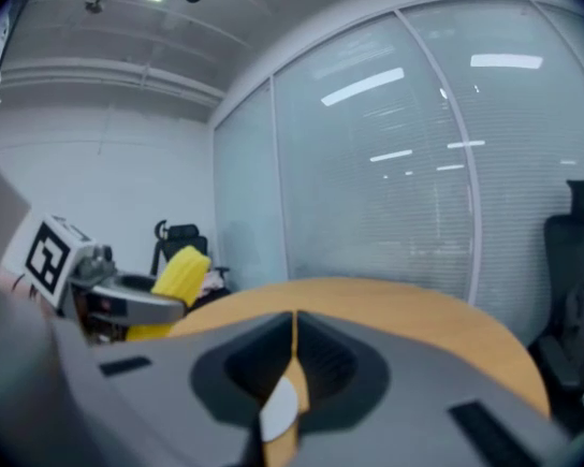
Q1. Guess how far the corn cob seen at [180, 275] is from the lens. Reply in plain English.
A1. Somewhere near 16 centimeters.

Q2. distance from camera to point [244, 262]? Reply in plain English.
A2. About 153 centimeters from the camera.

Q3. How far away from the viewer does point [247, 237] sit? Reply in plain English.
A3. Around 145 centimeters.

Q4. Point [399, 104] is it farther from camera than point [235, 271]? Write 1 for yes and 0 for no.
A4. 0

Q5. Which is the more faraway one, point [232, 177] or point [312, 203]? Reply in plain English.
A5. Point [232, 177] is the farther one.

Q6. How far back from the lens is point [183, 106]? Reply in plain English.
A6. It's roughly 165 centimeters from the lens.

